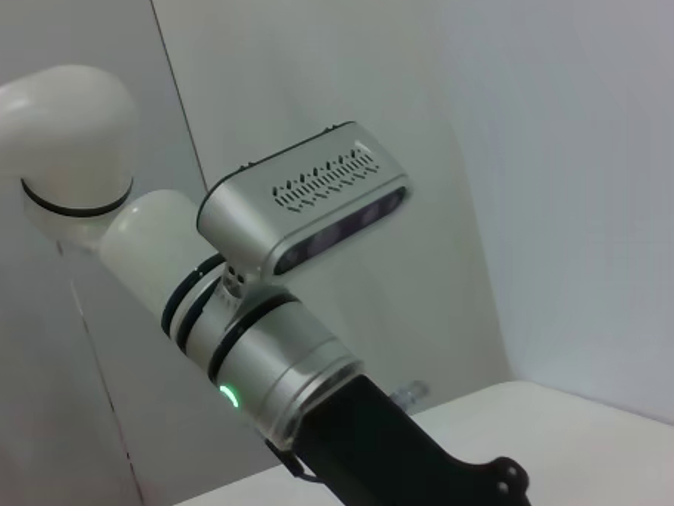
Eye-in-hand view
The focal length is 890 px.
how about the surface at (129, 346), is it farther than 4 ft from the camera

yes

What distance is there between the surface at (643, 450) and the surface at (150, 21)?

4.8 ft

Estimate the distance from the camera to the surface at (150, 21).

6.1 ft

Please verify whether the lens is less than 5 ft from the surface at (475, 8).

yes

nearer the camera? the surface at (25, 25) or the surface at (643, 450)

the surface at (643, 450)

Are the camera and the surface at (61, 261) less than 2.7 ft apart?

no

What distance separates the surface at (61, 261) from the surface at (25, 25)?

1.5 ft

